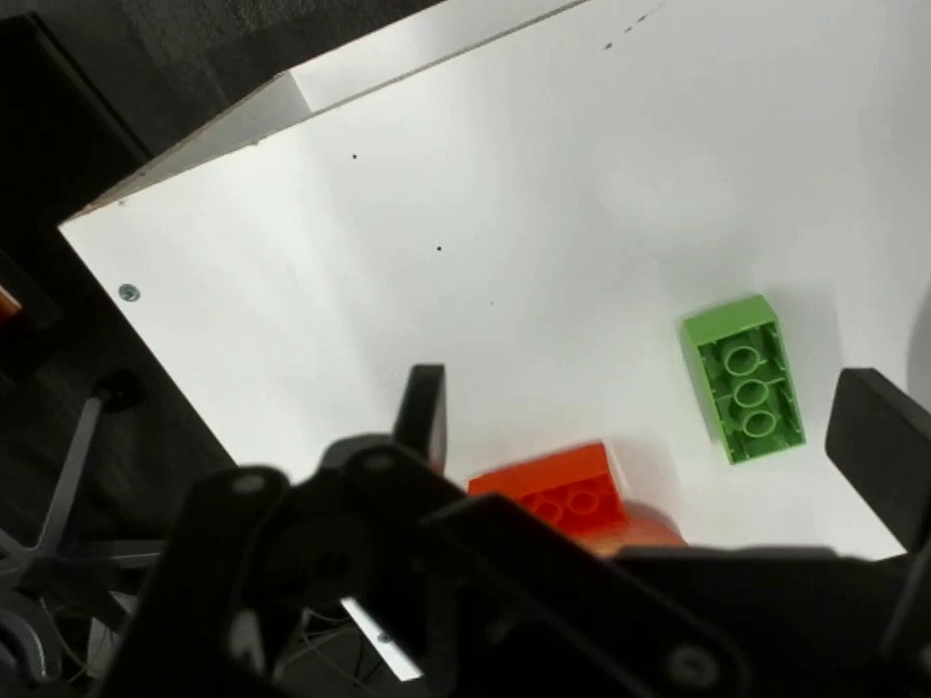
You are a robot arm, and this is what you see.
Input: Edge to edge, how wide is the green block at (729,335)? A rough figure will do.
Output: 0.04 meters
Input: Where along the depth axis is the red block at (561,486), counting from the camera? A rough figure will do.
Output: 0.30 meters
Input: Tell me how far it is between the red block at (561,486) and the green block at (729,335). A rough figure will do.
Output: 0.09 meters
